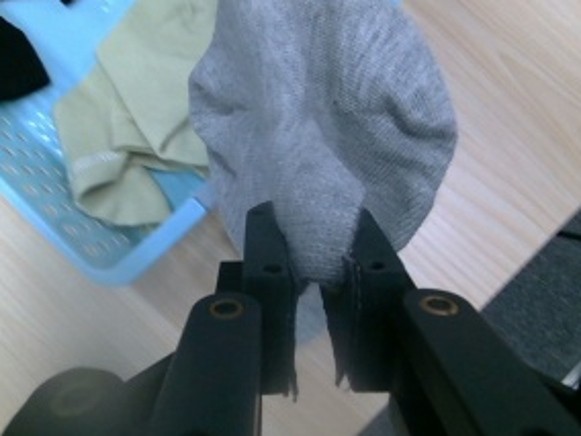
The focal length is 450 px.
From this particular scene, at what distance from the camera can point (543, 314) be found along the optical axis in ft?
3.25

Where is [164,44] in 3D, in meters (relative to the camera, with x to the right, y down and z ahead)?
(-0.082, -0.113, 0.281)

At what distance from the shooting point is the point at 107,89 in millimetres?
283

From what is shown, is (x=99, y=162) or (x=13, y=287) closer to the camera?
(x=99, y=162)

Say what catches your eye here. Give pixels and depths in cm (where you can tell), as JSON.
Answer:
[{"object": "grey sock", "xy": [324, 119]}, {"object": "beige sock", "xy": [129, 134], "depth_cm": 27.2}]

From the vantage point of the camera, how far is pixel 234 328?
66 millimetres

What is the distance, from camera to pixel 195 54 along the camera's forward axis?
0.28 m

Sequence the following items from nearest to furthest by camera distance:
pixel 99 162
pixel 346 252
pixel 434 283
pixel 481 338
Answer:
pixel 481 338 < pixel 346 252 < pixel 99 162 < pixel 434 283

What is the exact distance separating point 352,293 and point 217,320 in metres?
0.03

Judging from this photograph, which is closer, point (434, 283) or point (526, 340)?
point (434, 283)

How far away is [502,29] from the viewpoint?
0.30 m

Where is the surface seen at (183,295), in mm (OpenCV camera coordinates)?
(-73, 53, 300)

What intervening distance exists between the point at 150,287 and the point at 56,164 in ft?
0.33

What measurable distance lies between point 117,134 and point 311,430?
0.24 metres

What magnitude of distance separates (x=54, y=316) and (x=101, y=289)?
0.125ft

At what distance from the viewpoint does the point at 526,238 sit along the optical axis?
1.009ft

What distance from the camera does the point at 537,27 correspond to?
0.985ft

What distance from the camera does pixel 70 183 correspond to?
0.25 meters
